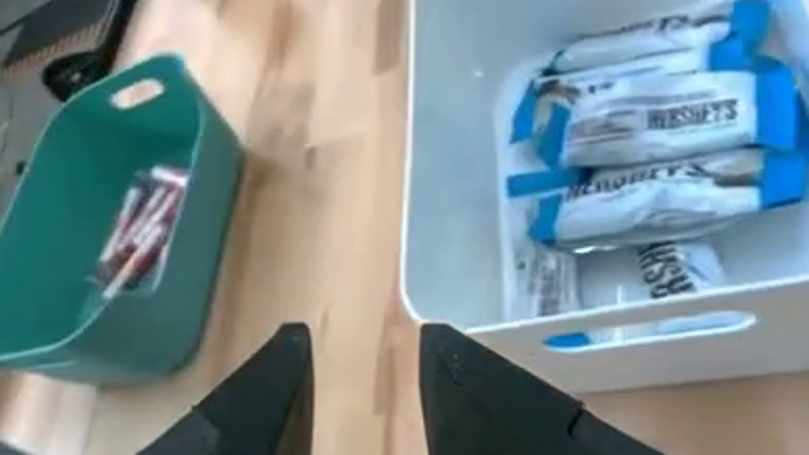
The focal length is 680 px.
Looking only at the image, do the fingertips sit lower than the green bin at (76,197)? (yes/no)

Yes.

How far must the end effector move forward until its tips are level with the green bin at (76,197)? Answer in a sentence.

To be level with the green bin at (76,197), the gripper must still advance 37.3cm.

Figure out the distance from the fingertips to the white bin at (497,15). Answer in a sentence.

Measured from the fingertips, the white bin at (497,15) is 26.3cm away.

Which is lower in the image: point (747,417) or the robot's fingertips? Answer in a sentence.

Point (747,417) is lower in the image.

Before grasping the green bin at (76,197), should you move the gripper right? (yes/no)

no

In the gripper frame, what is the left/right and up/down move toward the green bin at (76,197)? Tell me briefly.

The gripper should go 17.9cm left and 8.7cm down.

